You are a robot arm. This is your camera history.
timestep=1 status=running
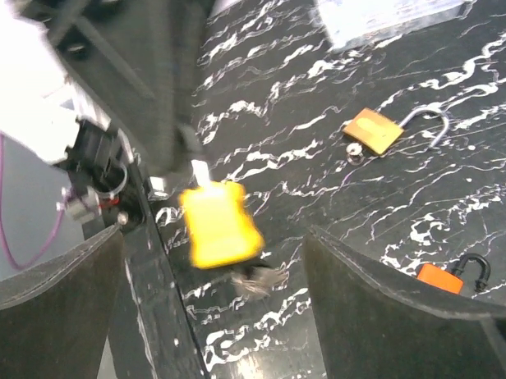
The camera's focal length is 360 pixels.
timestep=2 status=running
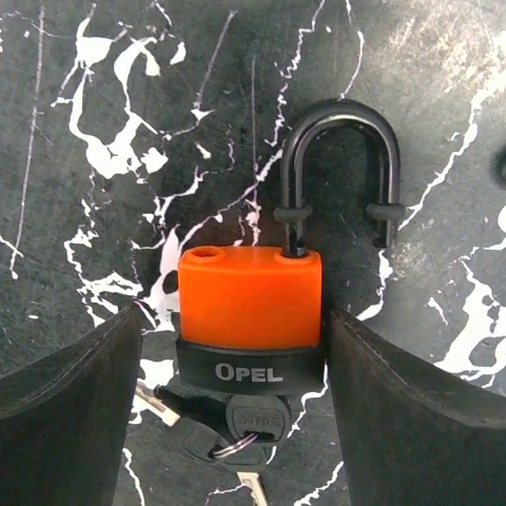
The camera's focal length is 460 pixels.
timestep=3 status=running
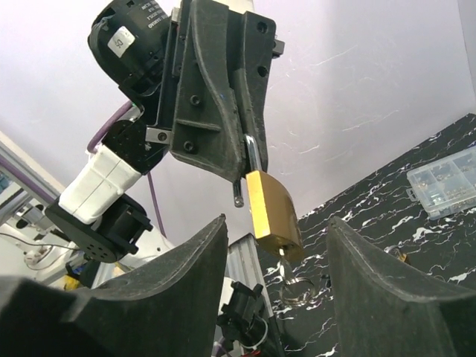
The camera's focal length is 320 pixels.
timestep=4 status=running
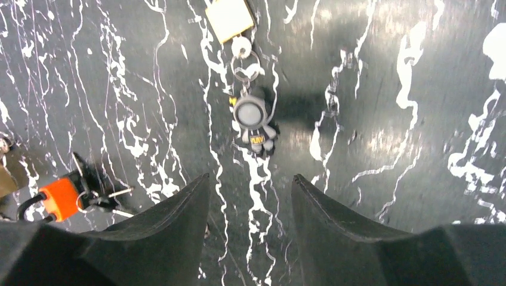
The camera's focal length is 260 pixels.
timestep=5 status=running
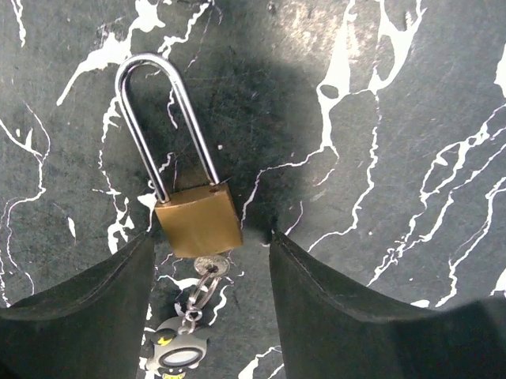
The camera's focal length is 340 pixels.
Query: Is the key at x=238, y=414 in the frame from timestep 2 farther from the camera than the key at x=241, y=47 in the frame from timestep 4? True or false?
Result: false
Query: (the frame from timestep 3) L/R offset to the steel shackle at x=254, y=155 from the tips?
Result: left by 0.5 cm
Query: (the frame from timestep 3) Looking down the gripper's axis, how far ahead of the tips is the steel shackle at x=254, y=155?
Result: around 3.1 cm
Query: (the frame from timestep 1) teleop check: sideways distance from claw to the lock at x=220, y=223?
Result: right by 0.9 cm
